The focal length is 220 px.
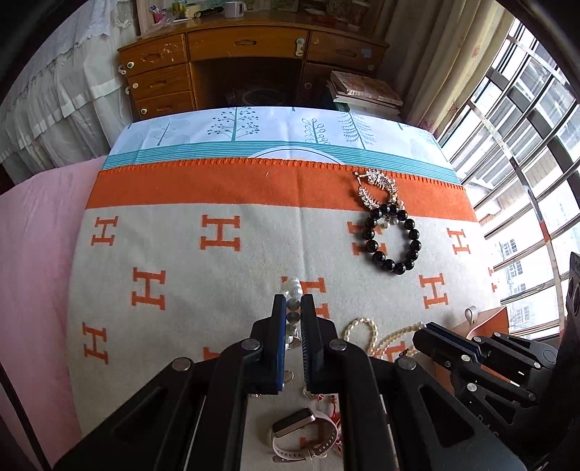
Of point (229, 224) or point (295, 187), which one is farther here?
point (295, 187)

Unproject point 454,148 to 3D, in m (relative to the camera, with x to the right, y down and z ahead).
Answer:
(0.696, -0.410, 0.678)

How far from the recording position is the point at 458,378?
0.085m

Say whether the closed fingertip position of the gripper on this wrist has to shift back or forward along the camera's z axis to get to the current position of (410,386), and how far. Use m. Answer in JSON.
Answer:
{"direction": "back", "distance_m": 0.079}

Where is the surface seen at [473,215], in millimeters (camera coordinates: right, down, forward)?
(339, -55, 303)

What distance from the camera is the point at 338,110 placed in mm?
666

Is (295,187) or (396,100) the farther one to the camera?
(396,100)

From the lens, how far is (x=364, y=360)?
0.223ft

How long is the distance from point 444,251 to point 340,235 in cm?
16.6

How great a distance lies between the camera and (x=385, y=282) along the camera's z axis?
23.8 centimetres

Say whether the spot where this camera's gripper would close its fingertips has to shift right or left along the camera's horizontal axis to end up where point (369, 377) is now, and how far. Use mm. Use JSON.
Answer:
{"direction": "right", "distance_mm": 26}

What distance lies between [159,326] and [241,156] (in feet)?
0.791

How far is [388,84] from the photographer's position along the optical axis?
2.343 ft

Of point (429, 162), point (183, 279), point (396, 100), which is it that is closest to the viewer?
point (183, 279)

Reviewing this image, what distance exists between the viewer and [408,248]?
0.260 m

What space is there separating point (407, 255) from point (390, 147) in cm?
20.8

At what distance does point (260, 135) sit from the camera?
0.311 m

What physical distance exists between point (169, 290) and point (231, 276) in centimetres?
7.1

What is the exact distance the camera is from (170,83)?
27.89 inches

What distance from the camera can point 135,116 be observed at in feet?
2.792

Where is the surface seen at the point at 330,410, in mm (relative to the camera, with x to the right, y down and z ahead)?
(43, 168, 179)

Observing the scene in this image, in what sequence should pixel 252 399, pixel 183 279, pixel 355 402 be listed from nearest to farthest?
1. pixel 355 402
2. pixel 252 399
3. pixel 183 279

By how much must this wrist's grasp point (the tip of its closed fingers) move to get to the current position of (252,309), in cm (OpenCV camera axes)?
(-3.6, 2.8, 8.3)

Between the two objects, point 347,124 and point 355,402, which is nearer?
point 355,402

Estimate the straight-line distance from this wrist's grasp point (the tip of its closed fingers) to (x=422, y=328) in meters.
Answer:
0.105

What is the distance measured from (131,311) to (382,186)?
35.9cm

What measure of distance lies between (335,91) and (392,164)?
1.750ft
